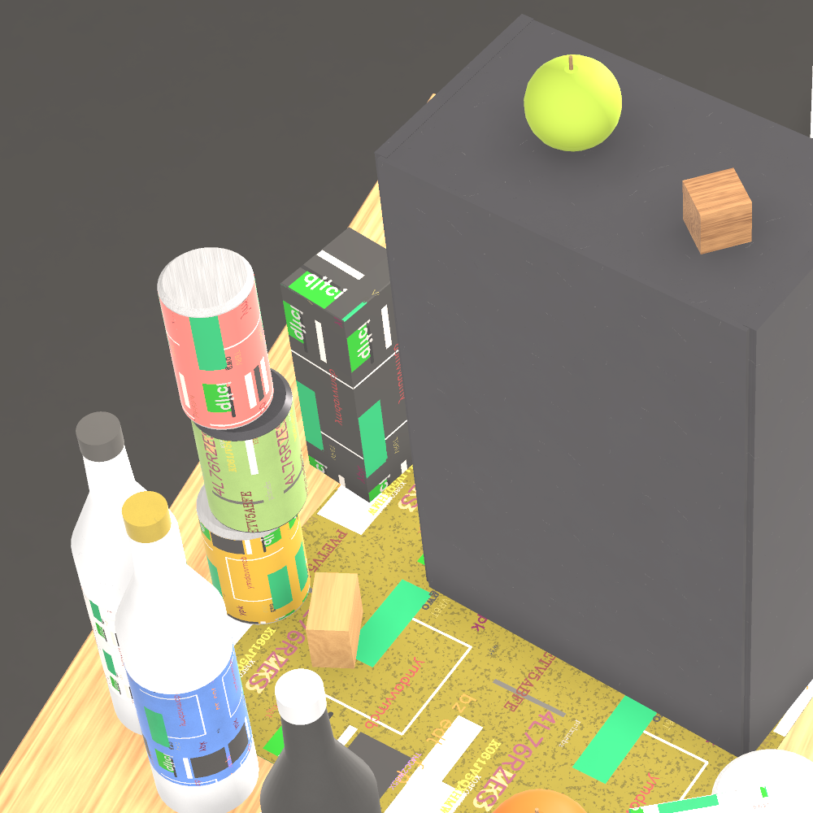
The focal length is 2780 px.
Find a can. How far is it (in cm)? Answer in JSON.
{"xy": [255, 467], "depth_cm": 197.0}
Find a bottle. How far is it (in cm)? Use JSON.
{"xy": [182, 671], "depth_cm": 186.9}
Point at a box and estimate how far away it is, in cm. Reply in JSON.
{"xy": [349, 364], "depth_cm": 206.4}
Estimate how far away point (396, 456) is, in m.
2.18
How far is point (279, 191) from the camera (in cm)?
373.5
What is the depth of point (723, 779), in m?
1.94
